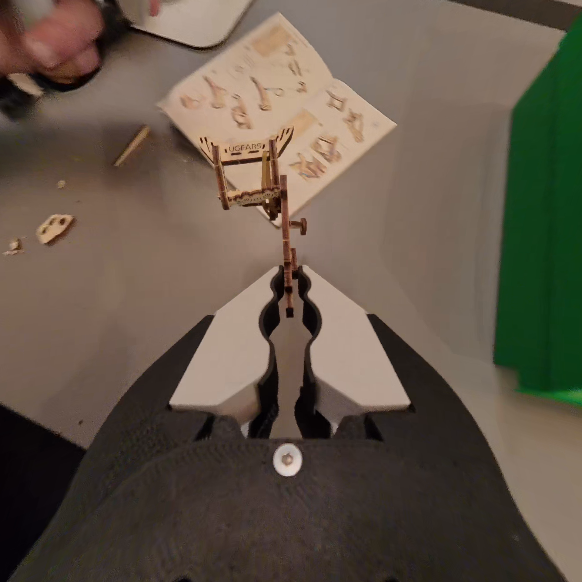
<question>farther from camera: the open instruction booklet at x=277, y=104 than the point at x=540, y=180?
(A) No
(B) Yes</question>
<answer>(B) Yes</answer>
<question>What is the distance between the camera and the wooden model at x=252, y=176?
(A) 107 cm
(B) 229 cm
(C) 23 cm
(D) 50 cm</question>
<answer>(C) 23 cm</answer>
<question>Depth check: is the grey table at x=125, y=299 in front of the point at x=514, y=368 from the camera's point of view?
(A) Yes
(B) No</question>
<answer>(B) No</answer>
<question>distance camera the stick at x=132, y=145
(A) 6 cm
(B) 12 cm
(C) 3 cm
(D) 24 cm</question>
<answer>(D) 24 cm</answer>
<question>Length of the straight line joining the stick at x=132, y=145 and the open instruction booklet at x=277, y=104?
(A) 41 cm
(B) 68 cm
(C) 15 cm
(D) 25 cm</question>
<answer>(C) 15 cm</answer>
<question>So is the point at x=375, y=402 further from the camera than 15 cm, would you say?
(A) No
(B) Yes</question>
<answer>(A) No</answer>
